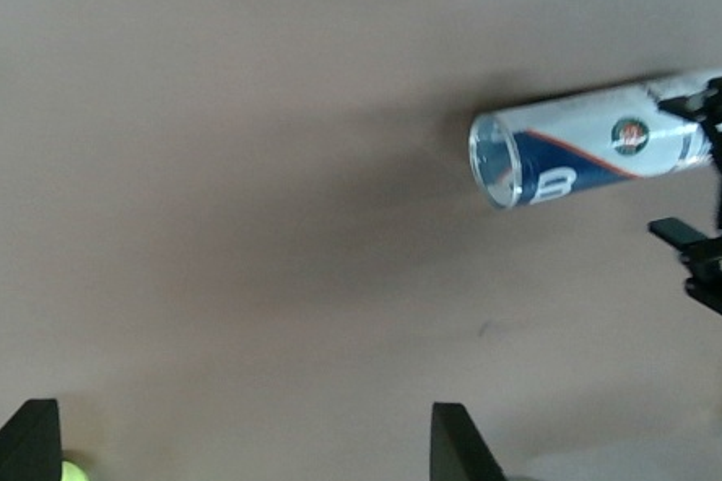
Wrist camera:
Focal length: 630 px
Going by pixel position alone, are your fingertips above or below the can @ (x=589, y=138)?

In the image, the fingertips are below the can @ (x=589, y=138).

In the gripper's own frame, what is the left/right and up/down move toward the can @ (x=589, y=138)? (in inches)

The gripper should go 9.0 in to the right and 3.2 in up.

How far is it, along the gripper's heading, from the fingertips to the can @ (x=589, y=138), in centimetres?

The can @ (x=589, y=138) is 29.3 cm ahead.

